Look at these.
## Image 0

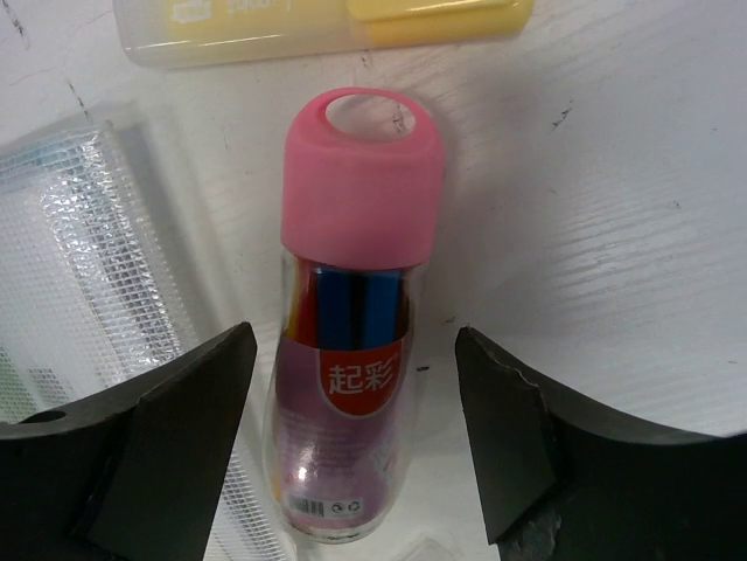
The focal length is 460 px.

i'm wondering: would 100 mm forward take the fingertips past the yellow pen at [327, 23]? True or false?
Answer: True.
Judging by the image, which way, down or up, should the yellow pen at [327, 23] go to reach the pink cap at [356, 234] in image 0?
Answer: down
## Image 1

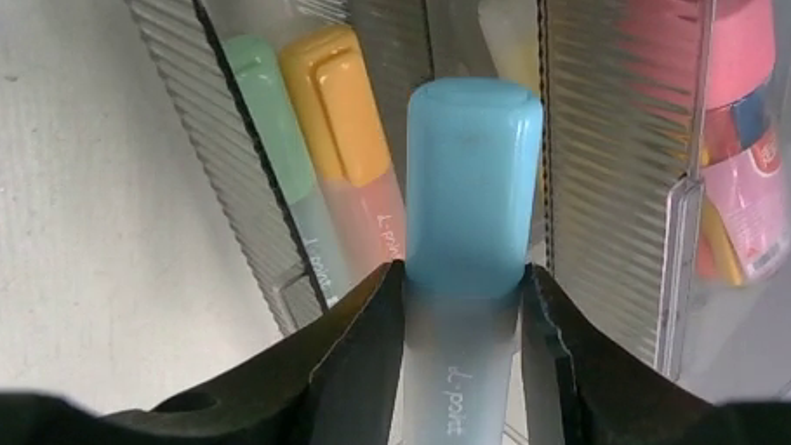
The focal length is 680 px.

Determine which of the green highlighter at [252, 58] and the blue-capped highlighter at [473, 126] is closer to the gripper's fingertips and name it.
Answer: blue-capped highlighter
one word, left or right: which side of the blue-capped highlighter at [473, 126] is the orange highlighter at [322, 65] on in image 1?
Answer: left
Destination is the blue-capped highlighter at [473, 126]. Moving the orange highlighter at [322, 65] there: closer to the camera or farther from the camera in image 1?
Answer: closer
